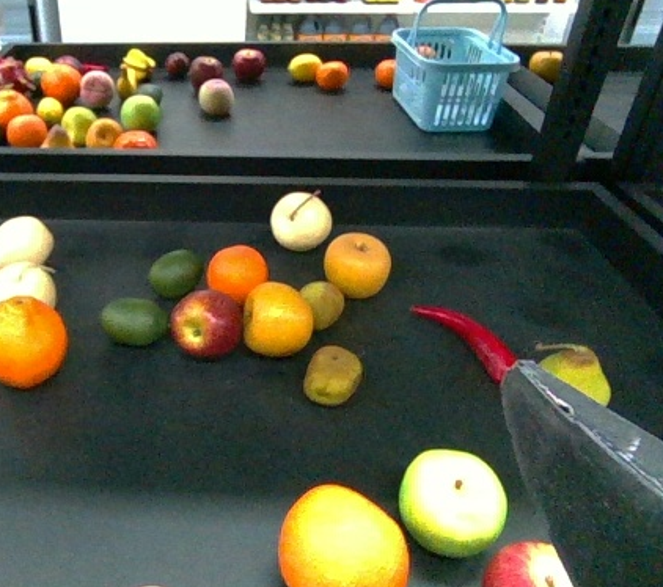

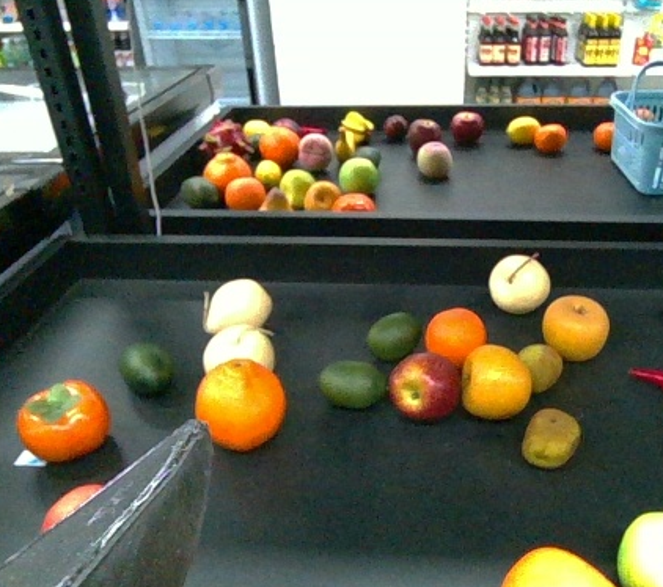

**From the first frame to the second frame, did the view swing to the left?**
Yes

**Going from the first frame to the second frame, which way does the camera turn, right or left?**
Left

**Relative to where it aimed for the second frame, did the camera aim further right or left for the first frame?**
Right

